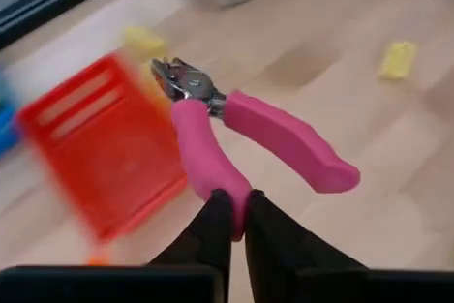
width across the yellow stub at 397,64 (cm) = 3.0
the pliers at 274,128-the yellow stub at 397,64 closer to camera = pliers
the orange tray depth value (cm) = 33.4
